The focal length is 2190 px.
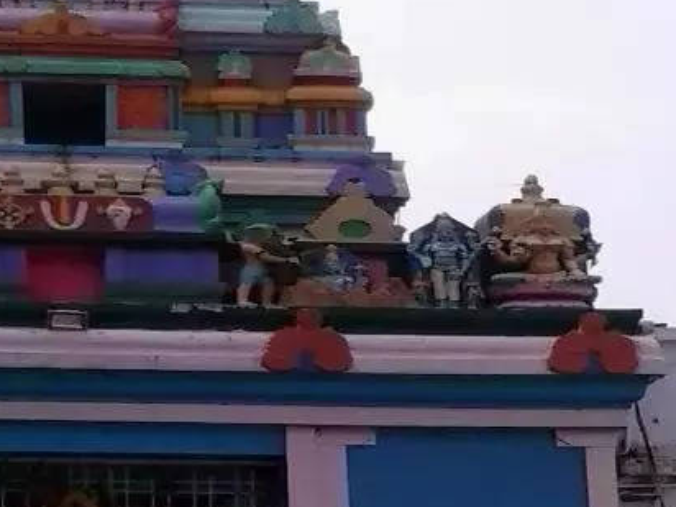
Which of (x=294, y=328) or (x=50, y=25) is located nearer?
(x=294, y=328)

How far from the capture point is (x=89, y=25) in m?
13.2

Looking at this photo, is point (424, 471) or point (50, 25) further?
point (50, 25)

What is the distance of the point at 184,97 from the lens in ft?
44.0

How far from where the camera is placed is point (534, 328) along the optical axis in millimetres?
10835

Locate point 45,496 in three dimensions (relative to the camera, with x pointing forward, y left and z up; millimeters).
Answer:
(10681, 1435, -1189)

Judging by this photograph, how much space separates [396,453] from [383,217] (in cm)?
145

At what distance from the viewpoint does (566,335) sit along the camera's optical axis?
1076cm

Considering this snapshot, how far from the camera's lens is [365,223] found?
11.5 m

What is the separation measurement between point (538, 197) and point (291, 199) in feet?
6.39

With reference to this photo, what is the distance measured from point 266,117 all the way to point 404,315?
303 centimetres

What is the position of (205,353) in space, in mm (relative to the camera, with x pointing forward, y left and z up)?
(10514, 636, -481)

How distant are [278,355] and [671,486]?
9.05 feet

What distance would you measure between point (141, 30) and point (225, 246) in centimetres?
258

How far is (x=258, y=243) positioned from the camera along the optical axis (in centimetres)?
1122

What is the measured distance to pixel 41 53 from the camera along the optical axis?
13.1 meters

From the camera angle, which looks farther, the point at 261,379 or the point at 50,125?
the point at 50,125

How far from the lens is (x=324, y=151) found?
13148mm

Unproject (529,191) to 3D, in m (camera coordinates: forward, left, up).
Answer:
(11.48, -1.00, 0.33)

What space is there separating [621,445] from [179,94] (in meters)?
3.48

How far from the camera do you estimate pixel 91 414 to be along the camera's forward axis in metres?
10.5
